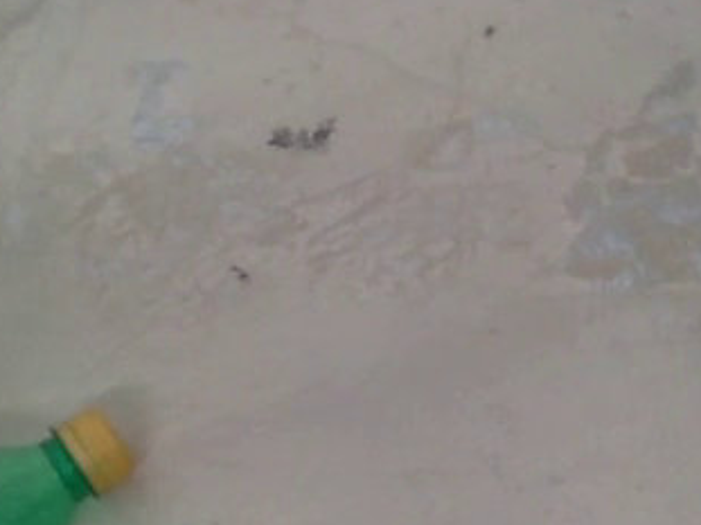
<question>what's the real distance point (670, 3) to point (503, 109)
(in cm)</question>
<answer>9.2 cm</answer>
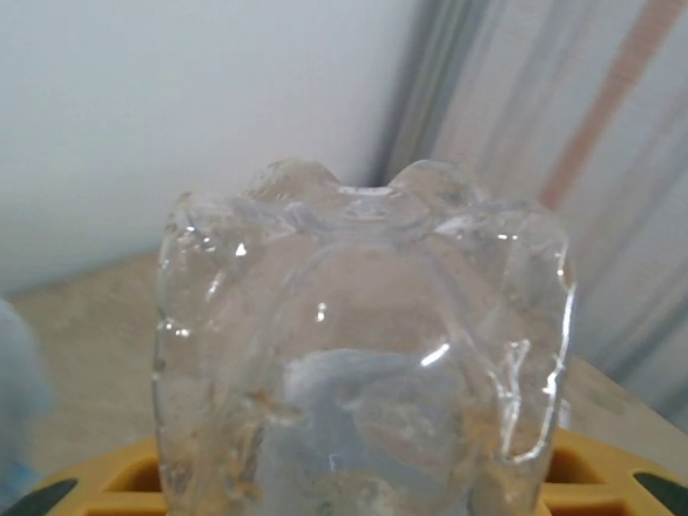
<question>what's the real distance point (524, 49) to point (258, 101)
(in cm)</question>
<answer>38.3 cm</answer>
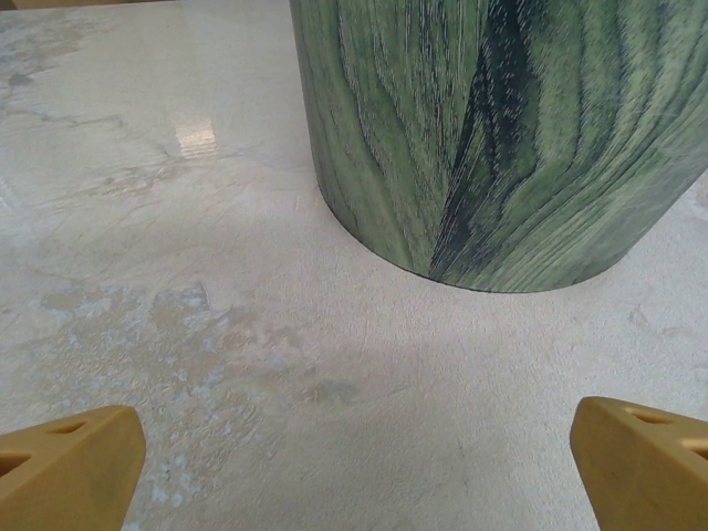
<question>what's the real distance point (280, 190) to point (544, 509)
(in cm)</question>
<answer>18.5 cm</answer>
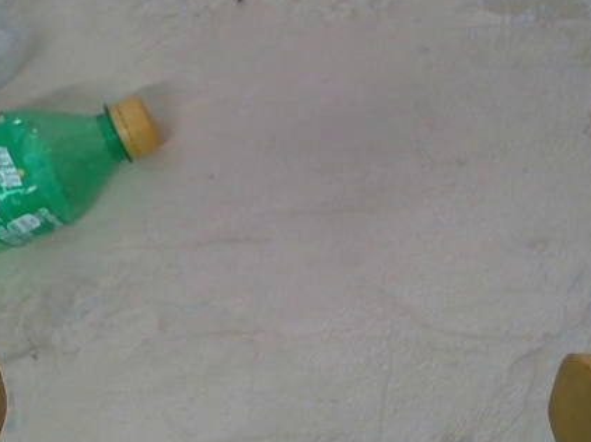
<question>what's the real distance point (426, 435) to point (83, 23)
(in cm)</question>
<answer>29.0 cm</answer>
